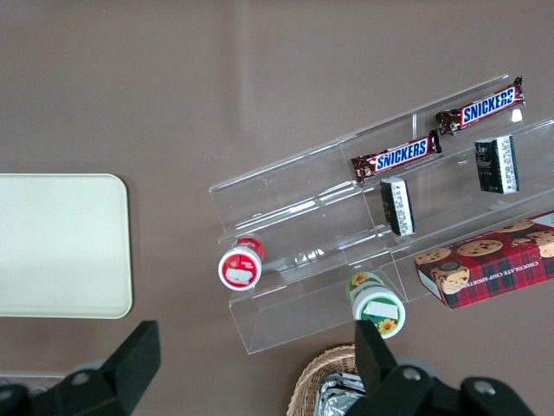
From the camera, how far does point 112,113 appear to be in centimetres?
57.5

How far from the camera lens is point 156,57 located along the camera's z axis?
22.10 inches

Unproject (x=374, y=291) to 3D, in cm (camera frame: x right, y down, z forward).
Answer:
(9.3, 8.7, 34.8)

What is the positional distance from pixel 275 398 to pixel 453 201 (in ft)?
1.527

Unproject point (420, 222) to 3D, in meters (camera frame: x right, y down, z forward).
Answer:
(0.230, 0.028, 0.574)

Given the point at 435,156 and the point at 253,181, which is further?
the point at 253,181

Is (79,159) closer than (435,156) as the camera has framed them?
No

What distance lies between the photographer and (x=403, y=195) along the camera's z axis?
1.398 feet

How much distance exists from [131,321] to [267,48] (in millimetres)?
525

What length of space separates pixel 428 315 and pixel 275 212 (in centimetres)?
31.7

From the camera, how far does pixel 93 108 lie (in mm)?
577

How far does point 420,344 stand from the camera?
23.67 inches

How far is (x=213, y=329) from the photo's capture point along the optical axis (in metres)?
0.615

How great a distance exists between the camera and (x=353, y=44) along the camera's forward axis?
1.792 ft

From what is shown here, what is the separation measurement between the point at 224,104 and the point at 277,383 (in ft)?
1.634

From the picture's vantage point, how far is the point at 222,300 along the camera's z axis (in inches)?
23.94

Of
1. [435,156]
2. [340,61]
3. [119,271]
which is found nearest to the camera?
[435,156]

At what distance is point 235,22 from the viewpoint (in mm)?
550

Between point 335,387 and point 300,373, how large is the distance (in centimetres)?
8.6

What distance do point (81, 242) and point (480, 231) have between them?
67.3cm

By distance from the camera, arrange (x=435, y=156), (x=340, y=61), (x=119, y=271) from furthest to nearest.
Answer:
(x=119, y=271)
(x=340, y=61)
(x=435, y=156)

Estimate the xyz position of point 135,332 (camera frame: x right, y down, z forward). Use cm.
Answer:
(-5.5, 4.7, 12.8)

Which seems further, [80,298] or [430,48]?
[80,298]
